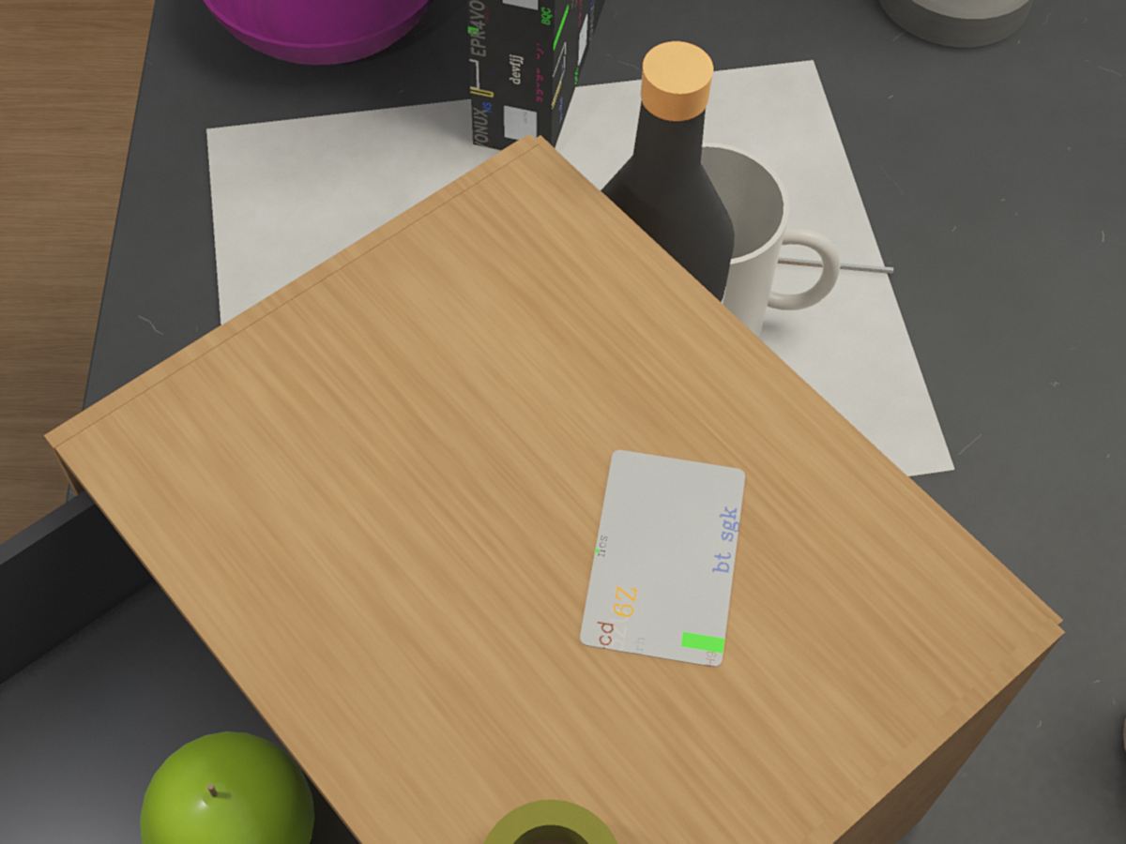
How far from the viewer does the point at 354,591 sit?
591 millimetres

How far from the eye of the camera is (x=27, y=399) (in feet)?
5.335

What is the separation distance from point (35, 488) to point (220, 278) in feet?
2.311

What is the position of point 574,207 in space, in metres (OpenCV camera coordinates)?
(0.005, -0.096, 0.689)

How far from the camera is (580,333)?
65.4 centimetres

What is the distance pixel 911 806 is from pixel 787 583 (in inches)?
6.01

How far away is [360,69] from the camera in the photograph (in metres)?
1.063

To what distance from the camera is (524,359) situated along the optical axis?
64.7 cm

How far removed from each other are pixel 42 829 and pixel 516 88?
0.530 m

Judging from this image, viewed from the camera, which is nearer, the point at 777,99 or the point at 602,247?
the point at 602,247

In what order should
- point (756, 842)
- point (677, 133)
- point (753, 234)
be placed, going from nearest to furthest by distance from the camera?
point (756, 842) → point (677, 133) → point (753, 234)

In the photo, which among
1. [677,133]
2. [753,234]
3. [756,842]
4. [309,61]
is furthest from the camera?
[309,61]

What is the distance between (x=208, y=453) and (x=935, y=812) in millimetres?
429

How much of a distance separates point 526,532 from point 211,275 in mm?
441

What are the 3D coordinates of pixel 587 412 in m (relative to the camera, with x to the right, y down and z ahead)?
(0.010, -0.004, 0.634)

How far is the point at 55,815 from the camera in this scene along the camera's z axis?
0.661 m

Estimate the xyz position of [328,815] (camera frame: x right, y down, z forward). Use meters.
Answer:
(-0.101, 0.169, 0.663)

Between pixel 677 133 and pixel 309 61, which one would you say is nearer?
pixel 677 133

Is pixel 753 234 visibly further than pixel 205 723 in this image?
Yes

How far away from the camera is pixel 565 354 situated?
64.9 cm

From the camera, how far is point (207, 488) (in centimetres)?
61.2

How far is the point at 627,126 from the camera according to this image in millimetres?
1039

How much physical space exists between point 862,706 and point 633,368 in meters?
0.169
